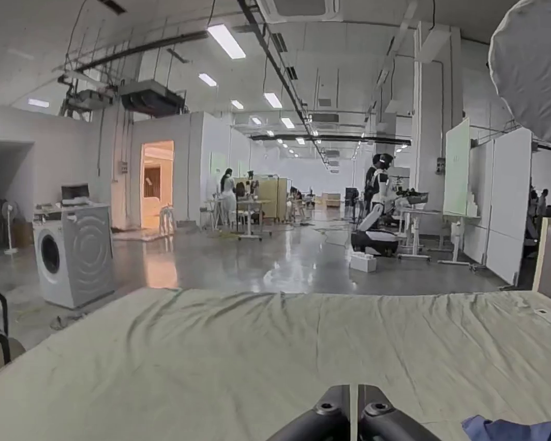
Tell me the distance from the camera to point 138,262. Reply in plain English.
Estimated at 4.10 meters.
I want to know how far point 223,232 is from the camera. Reply in plain English.
Depth: 6.26 meters.
How far is point 340,206 away from point 382,335? Reply in plain English.
My estimate is 6.82 meters.
Camera-to-point 179,271 range? Reply in plain English.
I'd say 3.66 meters.
Is point 340,206 or is point 158,310 the farther one from the camera? Reply in plain English.
The more distant is point 340,206.
Relative to the camera, is point 382,335 farther off than point 265,84?
no
How distant is point 223,232 from point 158,310? Reply in plain English.
The distance is about 5.27 meters.
